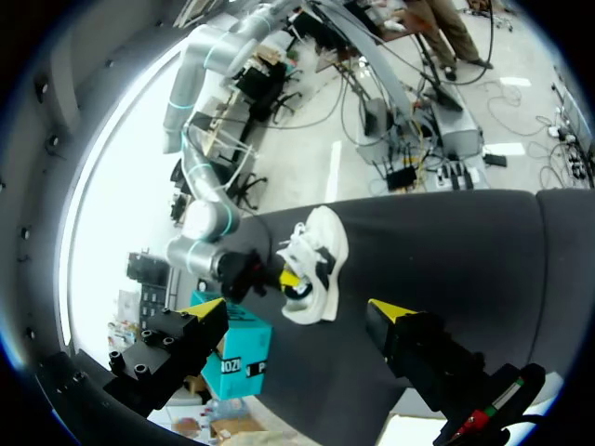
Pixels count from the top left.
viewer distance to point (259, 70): 257.8 centimetres.
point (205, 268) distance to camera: 42.0 centimetres.
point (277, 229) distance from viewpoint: 68.0 centimetres.
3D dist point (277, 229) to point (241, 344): 39.5 centimetres.
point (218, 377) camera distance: 52.2 centimetres.
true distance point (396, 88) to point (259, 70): 304.6 centimetres.
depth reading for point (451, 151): 78.7 centimetres.
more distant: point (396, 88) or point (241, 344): Point (396, 88).
